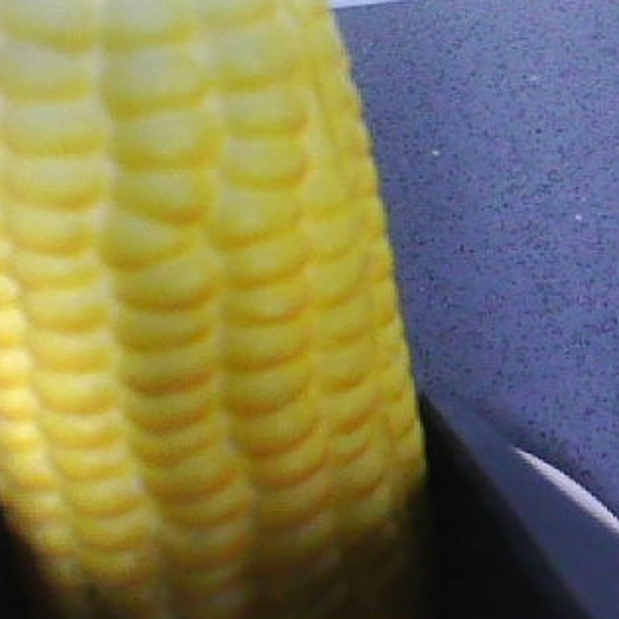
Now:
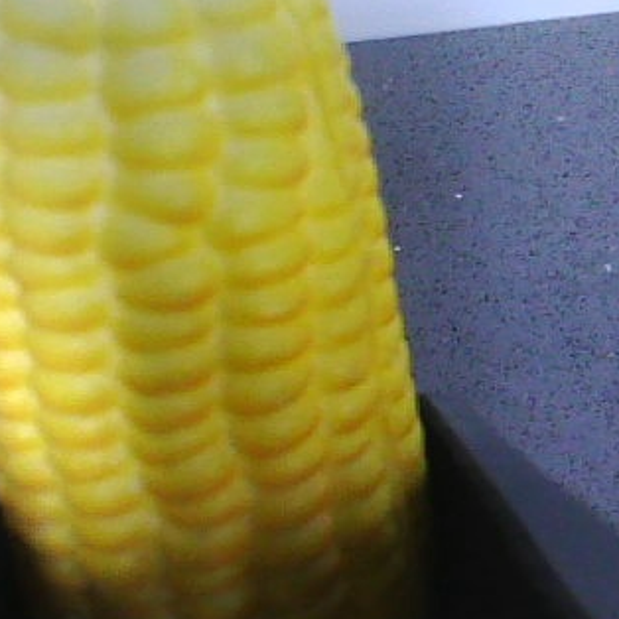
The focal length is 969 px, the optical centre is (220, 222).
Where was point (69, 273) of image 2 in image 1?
moved
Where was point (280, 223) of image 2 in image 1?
moved
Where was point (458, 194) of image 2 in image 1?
[435, 150]
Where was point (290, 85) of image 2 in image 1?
moved
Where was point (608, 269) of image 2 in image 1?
[578, 218]
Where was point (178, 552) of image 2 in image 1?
moved
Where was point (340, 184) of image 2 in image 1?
moved
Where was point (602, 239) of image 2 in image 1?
[573, 191]
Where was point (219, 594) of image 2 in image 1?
moved
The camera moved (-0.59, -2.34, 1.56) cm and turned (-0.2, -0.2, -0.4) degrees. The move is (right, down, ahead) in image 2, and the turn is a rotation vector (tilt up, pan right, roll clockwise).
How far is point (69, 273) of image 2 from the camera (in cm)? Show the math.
In image 1: it moved, so can't triangulate
Depth by eye ≈ 8.2 cm
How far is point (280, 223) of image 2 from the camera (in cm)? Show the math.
In image 1: it moved, so can't triangulate
Depth by eye ≈ 8.3 cm
